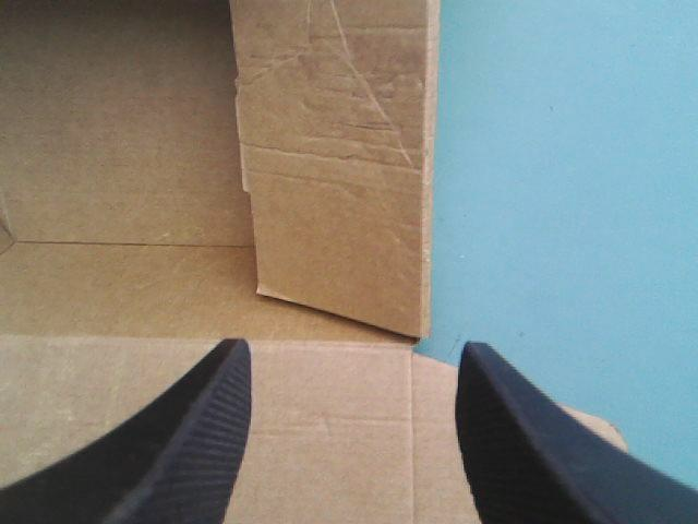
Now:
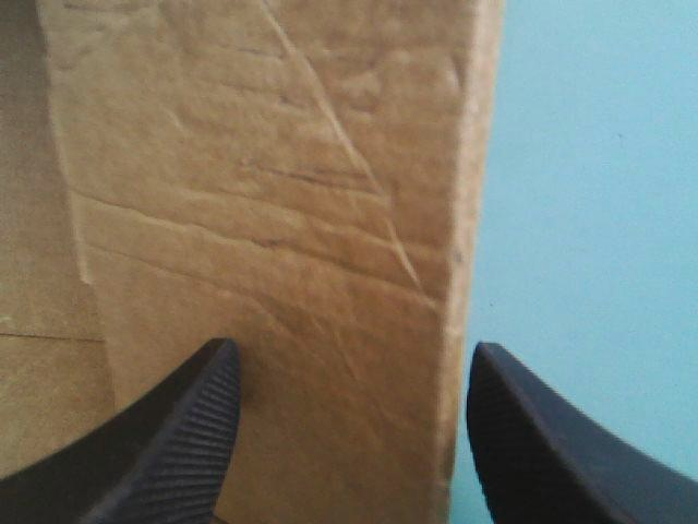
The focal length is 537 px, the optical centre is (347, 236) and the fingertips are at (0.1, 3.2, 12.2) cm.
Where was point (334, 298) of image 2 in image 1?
[376, 177]
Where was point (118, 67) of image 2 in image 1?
[275, 83]
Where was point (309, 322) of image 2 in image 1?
[365, 191]
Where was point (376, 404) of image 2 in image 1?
[396, 221]
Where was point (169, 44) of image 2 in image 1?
[302, 72]
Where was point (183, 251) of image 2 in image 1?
[302, 166]
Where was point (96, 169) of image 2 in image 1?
[258, 131]
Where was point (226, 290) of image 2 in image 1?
[324, 182]
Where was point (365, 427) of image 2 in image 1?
[391, 234]
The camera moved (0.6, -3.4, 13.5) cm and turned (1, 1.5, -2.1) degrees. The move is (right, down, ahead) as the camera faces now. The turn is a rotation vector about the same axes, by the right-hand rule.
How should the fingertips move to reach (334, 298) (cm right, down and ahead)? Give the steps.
In image 1: (376, 177)
Lens distortion: small
With the camera's turn undone = (376, 177) rotated by (-1, -1.5, 2.1) degrees = (364, 187)
Disparity in y = 187 − 298 = -111 px
Pixels from centre = 187 − 236 = -49 px
Depth = (focal length × move down − pixels from centre × move ahead) / disparity = (537 × (-3.4) − (-49) × 13.5) / (-111) = (-1825.8 − (-661.5)) / (-111) = -1164.3 / (-111) = 10.5 cm
Right of the camera = (x − centre x) × depth / focal length = (334 − 347) × 10.5 / 537 = -0.3 cm
Down from the camera = (y − centre y) × depth / focal length = (298 − 236) × 10.5 / 537 = 1.2 cm
Offset = (right, down, depth) − fingertips = (-0.3, 1.2, 10.5) − (0.1, 3.2, 12.2) = (-0.4, -2.0, -1.7) cm
If I closed now, would that point be between the fingertips? no
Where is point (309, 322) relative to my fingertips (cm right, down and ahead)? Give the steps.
In image 1: (365, 191)
Lens distortion: small
With the camera's turn undone = (365, 191) rotated by (-1, -1.5, 2.1) degrees = (352, 201)
Disparity in y = 201 − 322 = -121 px
Pixels from centre = 201 − 236 = -35 px
Depth = (focal length × move down − pixels from centre × move ahead) / disparity = (537 × (-3.4) − (-35) × 13.5) / (-121) = (-1825.8 − (-472.5)) / (-121) = -1353.3 / (-121) = 11.2 cm
Right of the camera = (x − centre x) × depth / focal length = (309 − 347) × 11.2 / 537 = -0.8 cm
Down from the camera = (y − centre y) × depth / focal length = (322 − 236) × 11.2 / 537 = 1.8 cm
Offset = (right, down, depth) − fingertips = (-0.8, 1.8, 11.2) − (0.1, 3.2, 12.2) = (-0.9, -1.4, -1.0) cm
If I closed now, would that point be between the fingertips? maybe
